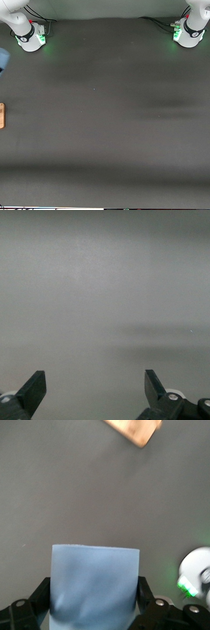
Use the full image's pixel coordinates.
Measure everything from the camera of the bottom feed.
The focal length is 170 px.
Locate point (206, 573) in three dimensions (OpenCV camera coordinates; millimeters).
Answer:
(296, 142, 492)

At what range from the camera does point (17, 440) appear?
45.9cm

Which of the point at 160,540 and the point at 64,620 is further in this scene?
the point at 160,540

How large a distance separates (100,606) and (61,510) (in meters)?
0.443

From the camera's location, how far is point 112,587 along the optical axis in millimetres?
117

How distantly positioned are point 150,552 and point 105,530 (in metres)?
0.178

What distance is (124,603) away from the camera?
0.395 feet

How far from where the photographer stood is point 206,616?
95mm

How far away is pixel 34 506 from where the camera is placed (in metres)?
0.518

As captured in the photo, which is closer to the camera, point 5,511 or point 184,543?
point 5,511

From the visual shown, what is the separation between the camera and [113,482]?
50.5 cm

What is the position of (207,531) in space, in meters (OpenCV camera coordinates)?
(0.344, 0.020, 0.567)

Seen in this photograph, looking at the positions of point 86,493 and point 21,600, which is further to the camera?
point 86,493

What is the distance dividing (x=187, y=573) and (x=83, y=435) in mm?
538

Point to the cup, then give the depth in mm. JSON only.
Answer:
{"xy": [94, 582], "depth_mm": 114}

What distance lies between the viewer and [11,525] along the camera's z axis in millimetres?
535

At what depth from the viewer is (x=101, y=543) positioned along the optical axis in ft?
1.860

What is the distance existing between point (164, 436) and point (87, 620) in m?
0.506
